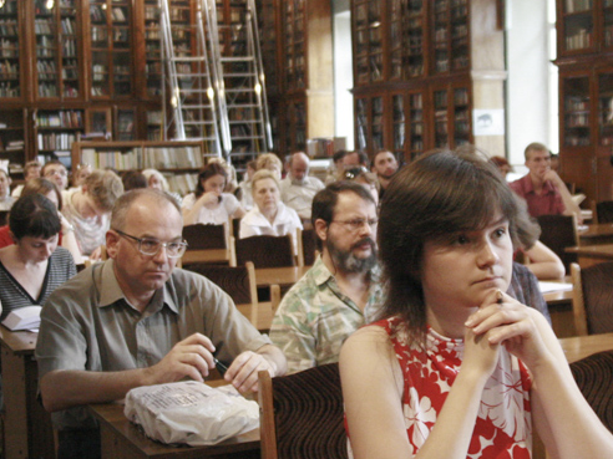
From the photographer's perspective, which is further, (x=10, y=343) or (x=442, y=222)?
(x=10, y=343)

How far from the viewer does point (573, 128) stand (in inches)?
409

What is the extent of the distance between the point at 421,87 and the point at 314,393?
1107 centimetres

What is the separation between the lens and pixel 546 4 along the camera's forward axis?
39.6 feet

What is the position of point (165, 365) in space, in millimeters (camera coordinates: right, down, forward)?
(-357, 342, 2453)

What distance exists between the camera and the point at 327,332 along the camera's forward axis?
9.02ft

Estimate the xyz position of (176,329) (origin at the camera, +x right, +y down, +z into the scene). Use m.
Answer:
(-0.38, 0.29, 2.85)

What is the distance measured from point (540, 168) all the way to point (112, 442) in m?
5.81

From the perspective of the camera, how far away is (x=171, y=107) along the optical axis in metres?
16.6

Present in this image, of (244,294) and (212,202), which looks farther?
(212,202)

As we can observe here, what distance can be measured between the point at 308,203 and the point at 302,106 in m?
6.87

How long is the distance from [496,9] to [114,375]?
1022 centimetres

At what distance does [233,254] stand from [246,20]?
12062 mm

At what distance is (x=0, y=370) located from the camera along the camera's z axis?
4.00 m

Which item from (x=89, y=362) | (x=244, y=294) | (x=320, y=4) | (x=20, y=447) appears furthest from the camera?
(x=320, y=4)

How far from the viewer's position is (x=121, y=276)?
9.07 ft

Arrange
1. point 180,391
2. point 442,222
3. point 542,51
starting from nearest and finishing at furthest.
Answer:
point 442,222
point 180,391
point 542,51

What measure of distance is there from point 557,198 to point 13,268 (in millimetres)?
4845

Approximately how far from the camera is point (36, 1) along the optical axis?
15.6 metres

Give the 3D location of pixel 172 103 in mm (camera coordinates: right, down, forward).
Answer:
(-2225, -2090, 15946)

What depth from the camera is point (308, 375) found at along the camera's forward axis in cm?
199

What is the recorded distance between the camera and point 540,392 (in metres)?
1.57

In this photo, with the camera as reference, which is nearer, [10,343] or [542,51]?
[10,343]
